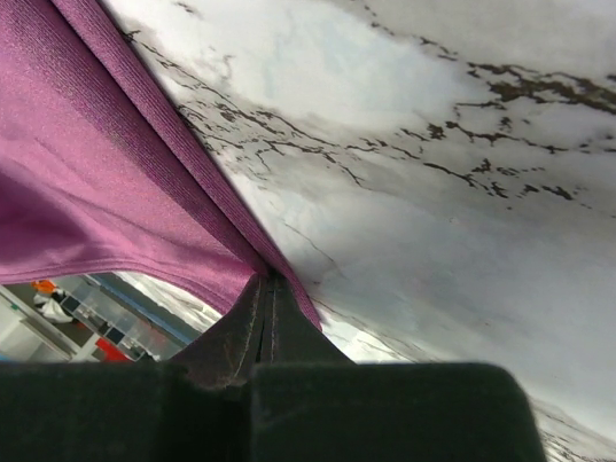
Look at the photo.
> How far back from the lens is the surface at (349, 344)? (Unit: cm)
Around 16.6 cm.
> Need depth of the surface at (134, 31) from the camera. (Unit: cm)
Around 8.7 cm.
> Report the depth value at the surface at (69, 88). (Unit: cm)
Around 10.3 cm.
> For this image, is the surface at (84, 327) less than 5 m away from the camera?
Yep.
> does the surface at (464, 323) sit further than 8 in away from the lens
Nope.
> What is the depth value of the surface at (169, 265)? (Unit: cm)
Around 18.6 cm.
